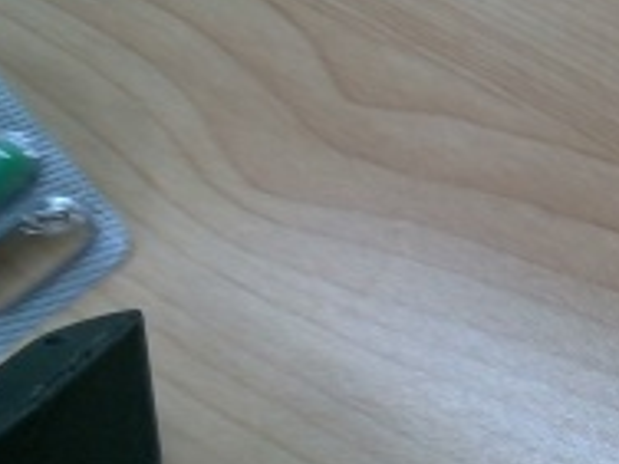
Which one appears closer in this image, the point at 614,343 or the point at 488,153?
the point at 614,343

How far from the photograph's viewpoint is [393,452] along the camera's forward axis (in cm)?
10.4

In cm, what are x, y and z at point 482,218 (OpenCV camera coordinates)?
(3.0, -0.2, 12.0)

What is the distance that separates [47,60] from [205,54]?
0.031m

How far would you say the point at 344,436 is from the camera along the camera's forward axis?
0.349 feet

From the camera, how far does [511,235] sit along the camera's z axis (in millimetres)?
117

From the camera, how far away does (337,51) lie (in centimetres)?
14.3

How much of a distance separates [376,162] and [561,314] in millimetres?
42

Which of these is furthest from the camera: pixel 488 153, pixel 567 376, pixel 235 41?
pixel 235 41

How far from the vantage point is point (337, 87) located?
0.138 meters

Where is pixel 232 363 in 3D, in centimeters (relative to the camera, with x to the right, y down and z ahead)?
(-1.2, 2.1, 11.5)

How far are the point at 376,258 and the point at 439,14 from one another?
55 mm

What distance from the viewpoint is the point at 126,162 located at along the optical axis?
138 millimetres

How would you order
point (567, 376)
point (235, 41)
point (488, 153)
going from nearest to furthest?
point (567, 376) < point (488, 153) < point (235, 41)

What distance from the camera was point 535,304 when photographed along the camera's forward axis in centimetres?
11.1

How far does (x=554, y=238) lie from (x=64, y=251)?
8.1cm

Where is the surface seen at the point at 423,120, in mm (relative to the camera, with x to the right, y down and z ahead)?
(21, -20, 132)

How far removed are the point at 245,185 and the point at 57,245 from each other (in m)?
0.032

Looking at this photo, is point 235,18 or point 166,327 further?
point 235,18

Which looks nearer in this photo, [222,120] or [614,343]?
[614,343]

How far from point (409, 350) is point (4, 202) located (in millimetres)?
67

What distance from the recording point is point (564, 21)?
0.138 m

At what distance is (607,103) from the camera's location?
127 millimetres
